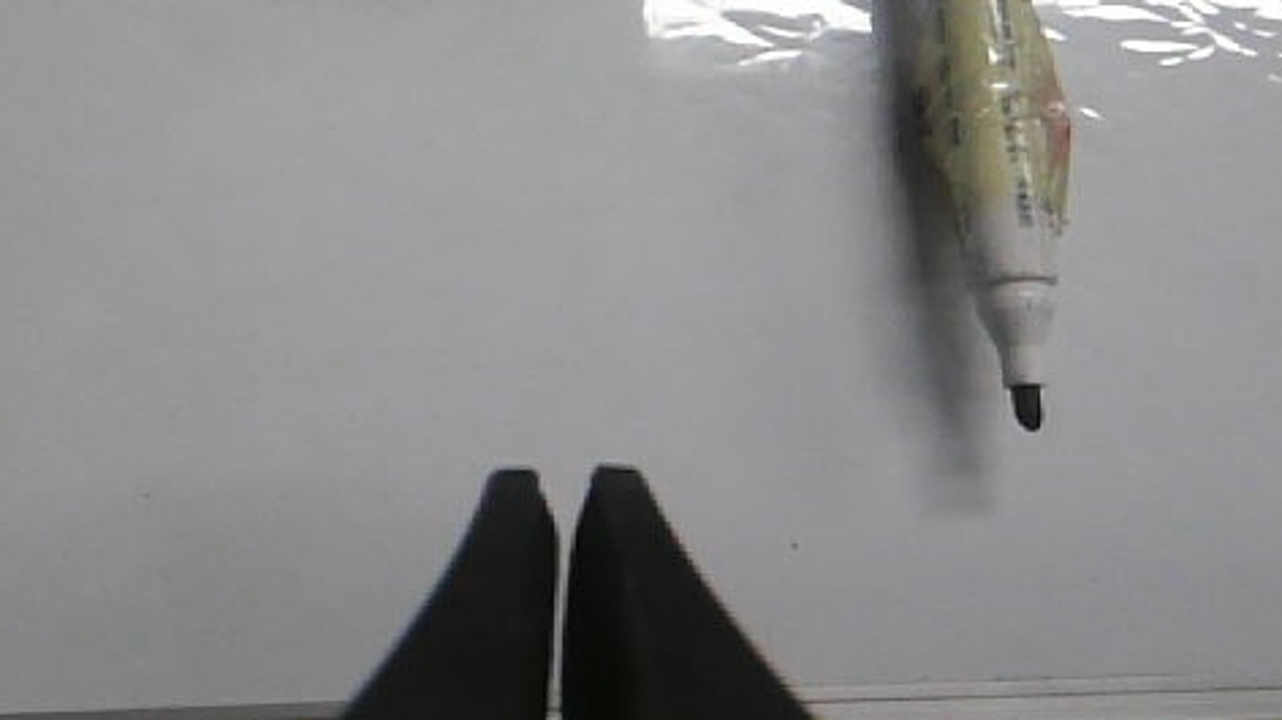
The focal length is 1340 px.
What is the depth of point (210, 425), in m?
0.25
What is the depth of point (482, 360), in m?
0.25
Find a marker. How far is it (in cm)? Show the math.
Location: (992, 110)
Edges: (922, 120), (1059, 83)
Apparent size = √((1059 − 922)² + (120 − 83)²) = 142 px
Real size ≈ 2.6 cm
Depth = focal length × real size ÷ apparent size = 1340 × 2.6 ÷ 142 = 24.5 cm
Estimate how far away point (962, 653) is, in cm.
23.9
